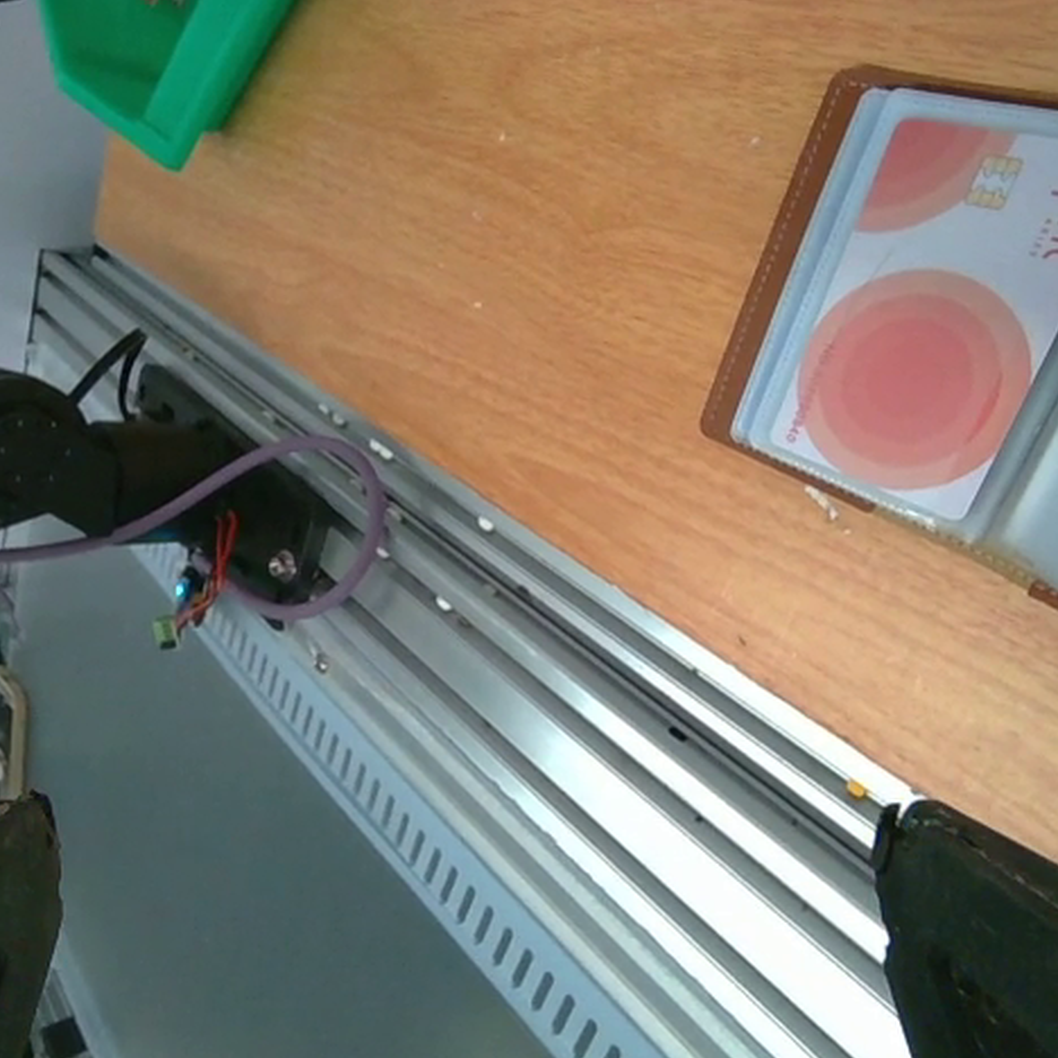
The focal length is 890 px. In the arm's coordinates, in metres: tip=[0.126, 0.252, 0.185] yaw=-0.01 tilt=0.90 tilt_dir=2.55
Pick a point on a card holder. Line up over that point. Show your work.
Card holder: pixel (824, 188)
Going straight down, the gripper lands at: (990, 663)
Offset right in the image ≈ -0.035 m
Offset up in the image ≈ 0.123 m
Image right, in the arm's axes = (cos(yaw), sin(yaw)) = (cos(-0.01), sin(-0.01)) = (1.000, -0.010)
Image up, in the arm's axes = (-sin(yaw), cos(yaw)) = (0.010, 1.000)
Move = offset right · image right + offset up · image up = -0.035 · (1.000, -0.010) + 0.123 · (0.010, 1.000) = (-0.034, 0.123) m
New position = tip + move = (0.126, 0.252) + (-0.034, 0.123) = (0.092, 0.375) m
Distance to move = √((-0.034)² + 0.123²) = 0.128 m
Lined up already (within 0.02 m)? 0.128 ≥ 0.02, so no
